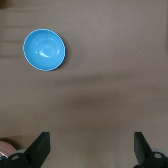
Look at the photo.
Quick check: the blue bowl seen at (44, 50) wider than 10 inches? no
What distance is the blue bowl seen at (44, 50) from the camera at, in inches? approximately 19.9 inches
